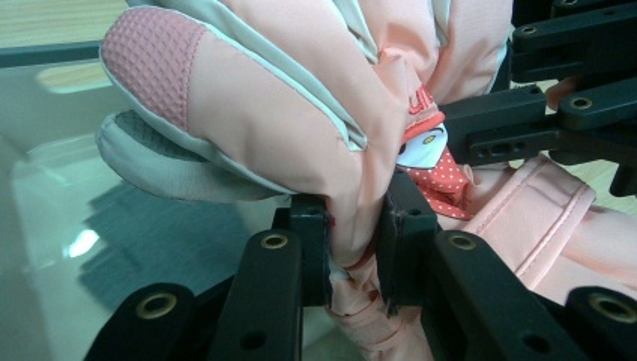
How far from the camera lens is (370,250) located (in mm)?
92

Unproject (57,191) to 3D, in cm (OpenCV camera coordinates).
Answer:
(-19.2, 0.8, 23.8)

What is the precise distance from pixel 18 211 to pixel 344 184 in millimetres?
258

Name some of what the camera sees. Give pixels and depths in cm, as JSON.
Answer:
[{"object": "glove", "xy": [286, 113], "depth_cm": 6.5}]

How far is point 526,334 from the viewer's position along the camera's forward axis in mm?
45

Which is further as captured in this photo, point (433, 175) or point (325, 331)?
point (325, 331)

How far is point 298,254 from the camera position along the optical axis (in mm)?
65

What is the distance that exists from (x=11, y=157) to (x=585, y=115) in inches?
12.58

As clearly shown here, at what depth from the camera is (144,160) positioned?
75mm

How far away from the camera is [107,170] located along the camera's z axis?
0.26m

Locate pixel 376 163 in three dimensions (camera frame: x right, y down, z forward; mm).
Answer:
(14, -4, 80)

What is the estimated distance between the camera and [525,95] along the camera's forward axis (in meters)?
0.09

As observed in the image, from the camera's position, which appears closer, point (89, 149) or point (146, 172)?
point (146, 172)

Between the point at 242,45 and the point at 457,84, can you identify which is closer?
the point at 242,45

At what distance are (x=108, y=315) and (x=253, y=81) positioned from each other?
0.22 metres

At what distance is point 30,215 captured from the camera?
22.7cm

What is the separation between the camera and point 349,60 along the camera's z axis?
0.222ft

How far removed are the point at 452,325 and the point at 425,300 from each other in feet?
0.03
